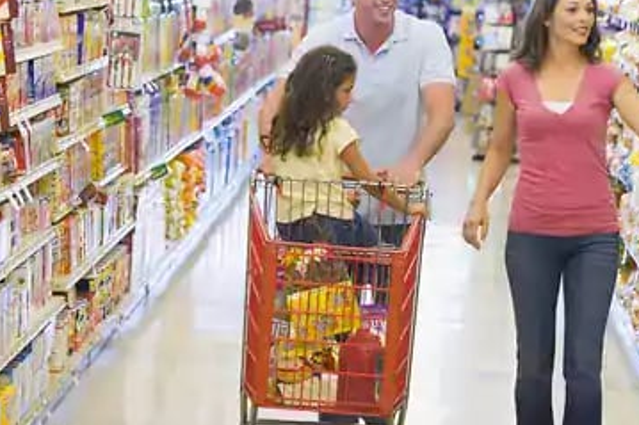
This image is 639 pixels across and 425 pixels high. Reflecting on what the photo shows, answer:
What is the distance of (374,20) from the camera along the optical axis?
18.5 ft

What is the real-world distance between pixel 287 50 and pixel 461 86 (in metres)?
5.11

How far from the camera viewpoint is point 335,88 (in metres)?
5.20

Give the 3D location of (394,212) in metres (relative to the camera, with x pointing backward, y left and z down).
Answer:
(-5.42, -0.25, 0.00)

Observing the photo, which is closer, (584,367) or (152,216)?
(584,367)

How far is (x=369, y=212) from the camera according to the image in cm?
542

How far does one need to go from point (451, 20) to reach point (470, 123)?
2.88m

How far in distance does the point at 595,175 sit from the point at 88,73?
267 cm

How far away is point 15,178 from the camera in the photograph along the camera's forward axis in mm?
5708

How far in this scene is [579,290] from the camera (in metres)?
5.13

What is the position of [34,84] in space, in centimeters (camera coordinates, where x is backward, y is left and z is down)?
(-598, 103, -47)

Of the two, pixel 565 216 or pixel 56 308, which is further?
pixel 56 308

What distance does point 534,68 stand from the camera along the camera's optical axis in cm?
522

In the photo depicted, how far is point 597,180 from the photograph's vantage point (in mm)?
5107

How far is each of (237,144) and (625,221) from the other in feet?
15.0

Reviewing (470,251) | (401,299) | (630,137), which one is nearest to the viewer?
(401,299)

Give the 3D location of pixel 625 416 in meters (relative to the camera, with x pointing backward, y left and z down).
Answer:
(-6.85, -1.28, 0.86)

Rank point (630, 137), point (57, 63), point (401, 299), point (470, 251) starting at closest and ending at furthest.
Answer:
point (401, 299) < point (57, 63) < point (630, 137) < point (470, 251)

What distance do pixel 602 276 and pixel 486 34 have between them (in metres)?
11.9

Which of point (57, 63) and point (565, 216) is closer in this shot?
point (565, 216)

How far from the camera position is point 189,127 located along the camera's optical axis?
32.9 feet

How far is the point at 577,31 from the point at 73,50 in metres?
2.40

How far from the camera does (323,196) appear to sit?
17.1 ft
